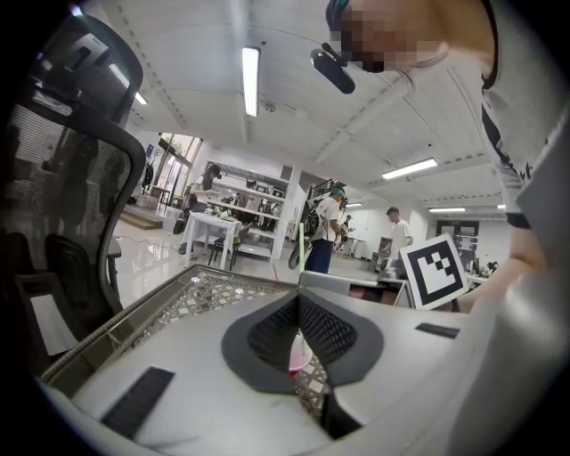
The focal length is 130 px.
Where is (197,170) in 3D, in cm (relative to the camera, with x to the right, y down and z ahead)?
(-407.9, -240.7, 480.5)

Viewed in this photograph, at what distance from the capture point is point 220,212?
1737 mm

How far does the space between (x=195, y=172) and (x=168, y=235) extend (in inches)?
164.17

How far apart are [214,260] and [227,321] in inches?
85.18

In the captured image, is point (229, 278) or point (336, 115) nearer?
point (229, 278)

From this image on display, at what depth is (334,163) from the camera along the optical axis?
3117 mm

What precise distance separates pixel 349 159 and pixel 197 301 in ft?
11.252

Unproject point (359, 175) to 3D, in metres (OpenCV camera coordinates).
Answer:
(1.832, -1.401, 3.290)

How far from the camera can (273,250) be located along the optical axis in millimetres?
2731

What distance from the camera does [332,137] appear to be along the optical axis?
2.226 meters

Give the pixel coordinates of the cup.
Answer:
(298, 359)

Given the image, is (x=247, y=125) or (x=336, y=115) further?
(x=247, y=125)

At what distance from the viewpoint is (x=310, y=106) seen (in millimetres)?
1613

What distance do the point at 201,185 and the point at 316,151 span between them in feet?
8.227

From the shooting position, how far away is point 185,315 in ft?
0.761

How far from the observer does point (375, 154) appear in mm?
2261

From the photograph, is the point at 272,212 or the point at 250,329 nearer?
the point at 250,329

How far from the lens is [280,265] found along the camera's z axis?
2.496m
